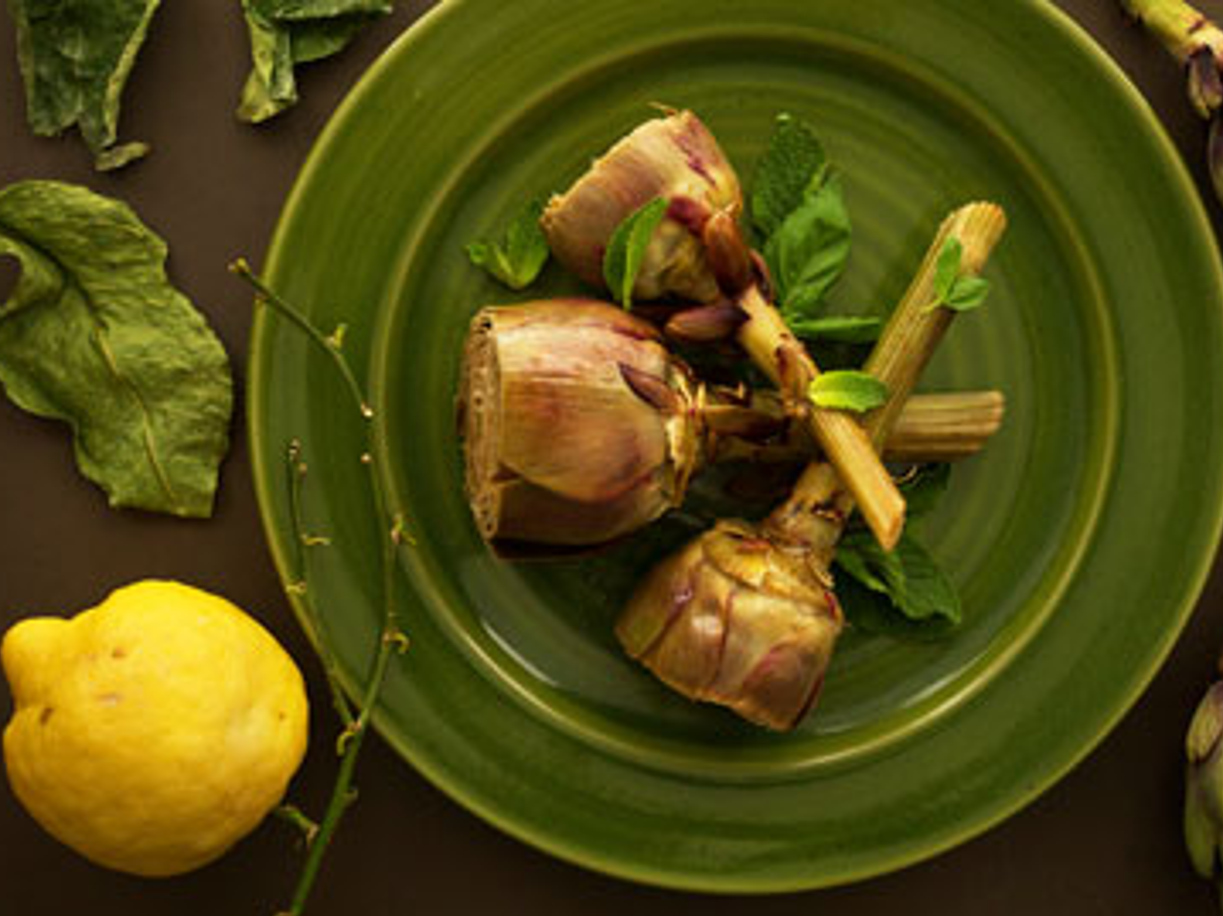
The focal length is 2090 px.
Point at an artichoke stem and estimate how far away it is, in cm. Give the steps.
Location: (907, 345)
Opposite edges: (788, 515), (986, 202)
Size in the image = √((986 − 788)² + (515 − 202)²) = 370 px
True size ≈ 10.4 cm
Distance = focal length × true size / size in the image = 2090 × 10.4 / 370 = 58.7 cm
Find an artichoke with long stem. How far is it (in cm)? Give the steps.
Location: (628, 427)
Opposite edges: (458, 420), (996, 427)
Size in the image = √((996 − 458)² + (427 − 420)²) = 538 px
True size ≈ 14.3 cm
Distance = focal length × true size / size in the image = 2090 × 14.3 / 538 = 55.6 cm
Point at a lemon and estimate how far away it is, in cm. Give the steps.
Location: (151, 727)
Opposite edges: (8, 723), (304, 730)
Size in the image = √((304 − 8)² + (730 − 723)²) = 296 px
True size ≈ 7.9 cm
Distance = focal length × true size / size in the image = 2090 × 7.9 / 296 = 55.8 cm
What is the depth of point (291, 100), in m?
0.612
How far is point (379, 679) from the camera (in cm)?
59.1
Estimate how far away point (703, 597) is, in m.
0.565
